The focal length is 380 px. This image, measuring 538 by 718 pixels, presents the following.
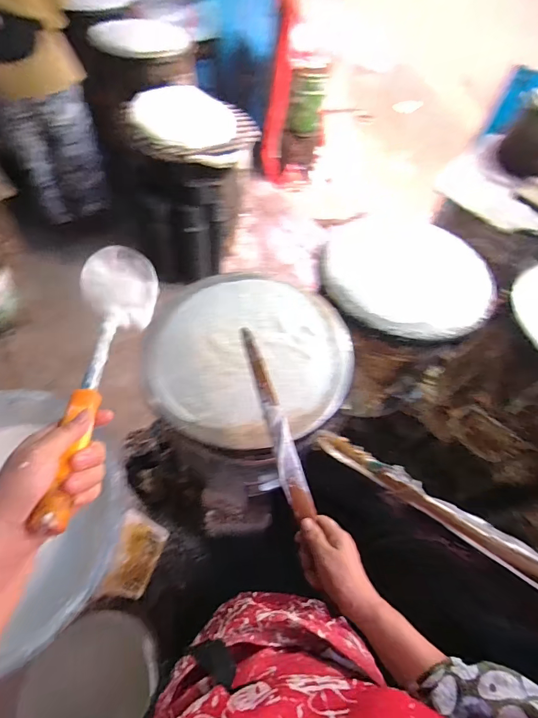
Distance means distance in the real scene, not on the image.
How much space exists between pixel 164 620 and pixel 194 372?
961 millimetres

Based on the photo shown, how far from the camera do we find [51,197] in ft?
5.634

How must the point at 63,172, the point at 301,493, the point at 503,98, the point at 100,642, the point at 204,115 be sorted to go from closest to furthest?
the point at 301,493 → the point at 100,642 → the point at 503,98 → the point at 204,115 → the point at 63,172

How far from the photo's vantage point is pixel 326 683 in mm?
327

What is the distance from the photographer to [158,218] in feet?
5.656

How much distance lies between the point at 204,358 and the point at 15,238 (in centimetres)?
158.5

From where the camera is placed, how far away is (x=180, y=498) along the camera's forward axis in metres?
1.315

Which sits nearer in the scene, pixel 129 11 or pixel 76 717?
pixel 76 717

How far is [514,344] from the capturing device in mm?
846

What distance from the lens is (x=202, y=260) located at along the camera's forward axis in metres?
1.721

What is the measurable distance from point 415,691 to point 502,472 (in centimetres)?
88.6

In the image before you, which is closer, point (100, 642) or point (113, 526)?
point (113, 526)

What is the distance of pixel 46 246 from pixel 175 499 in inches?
55.69

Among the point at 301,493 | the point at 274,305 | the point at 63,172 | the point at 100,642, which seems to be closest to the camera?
the point at 301,493

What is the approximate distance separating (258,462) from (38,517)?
0.390m

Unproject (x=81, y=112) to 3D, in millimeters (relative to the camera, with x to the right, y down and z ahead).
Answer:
(-797, -1046, 1595)

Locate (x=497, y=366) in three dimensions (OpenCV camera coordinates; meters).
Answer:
(0.534, 0.019, 0.910)

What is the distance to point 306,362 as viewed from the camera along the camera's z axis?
68.5cm

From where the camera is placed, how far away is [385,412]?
43.98 inches

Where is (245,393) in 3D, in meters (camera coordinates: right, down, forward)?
(-0.041, 0.058, 0.635)

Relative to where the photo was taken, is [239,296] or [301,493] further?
[239,296]

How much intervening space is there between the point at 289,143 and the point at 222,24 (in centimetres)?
67.5

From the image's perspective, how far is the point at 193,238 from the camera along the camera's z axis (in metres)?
1.679
